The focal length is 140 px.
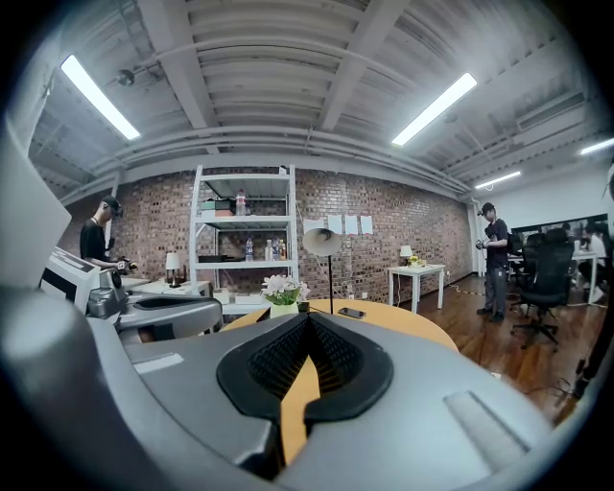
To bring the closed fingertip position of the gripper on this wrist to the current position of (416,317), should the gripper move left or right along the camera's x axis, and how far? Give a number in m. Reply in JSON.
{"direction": "right", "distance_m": 0.545}

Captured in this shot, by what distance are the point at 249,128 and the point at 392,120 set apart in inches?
79.21

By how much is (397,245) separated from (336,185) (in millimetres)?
1490

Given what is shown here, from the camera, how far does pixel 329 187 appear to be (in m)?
2.105

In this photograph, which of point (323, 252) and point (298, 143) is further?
point (298, 143)

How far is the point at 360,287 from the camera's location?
6.850 ft

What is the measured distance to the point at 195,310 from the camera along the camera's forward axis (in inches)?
3.96

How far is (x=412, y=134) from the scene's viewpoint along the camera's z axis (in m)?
1.203

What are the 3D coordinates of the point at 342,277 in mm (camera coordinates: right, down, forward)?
(471, 517, 2034)

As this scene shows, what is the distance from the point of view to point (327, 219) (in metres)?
2.053

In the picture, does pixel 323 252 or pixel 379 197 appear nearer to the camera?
pixel 323 252

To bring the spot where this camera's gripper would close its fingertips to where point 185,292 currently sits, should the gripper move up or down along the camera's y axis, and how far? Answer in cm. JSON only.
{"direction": "down", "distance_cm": 43.1}

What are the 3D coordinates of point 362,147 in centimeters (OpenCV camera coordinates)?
(80.3, -145.2, 190.9)

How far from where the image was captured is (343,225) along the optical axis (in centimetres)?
210.2

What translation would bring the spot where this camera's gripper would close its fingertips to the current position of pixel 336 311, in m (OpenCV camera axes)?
(0.164, 0.354, 0.688)

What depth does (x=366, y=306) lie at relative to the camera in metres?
0.830

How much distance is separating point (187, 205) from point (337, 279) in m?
2.370

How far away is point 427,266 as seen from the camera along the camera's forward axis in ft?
6.590

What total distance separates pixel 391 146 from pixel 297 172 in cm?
184.7

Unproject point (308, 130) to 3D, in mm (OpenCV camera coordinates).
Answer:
(-14, -1359, 1512)

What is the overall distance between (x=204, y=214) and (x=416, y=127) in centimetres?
232.6

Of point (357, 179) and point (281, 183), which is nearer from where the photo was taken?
point (281, 183)

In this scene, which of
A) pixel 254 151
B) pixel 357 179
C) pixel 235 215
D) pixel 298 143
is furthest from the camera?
pixel 357 179

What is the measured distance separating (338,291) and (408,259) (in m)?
1.398

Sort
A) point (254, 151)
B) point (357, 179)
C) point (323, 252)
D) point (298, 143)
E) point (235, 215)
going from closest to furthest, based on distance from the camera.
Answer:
point (323, 252), point (235, 215), point (298, 143), point (254, 151), point (357, 179)

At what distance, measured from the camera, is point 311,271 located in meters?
1.947

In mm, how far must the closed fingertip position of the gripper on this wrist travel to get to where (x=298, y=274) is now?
1848
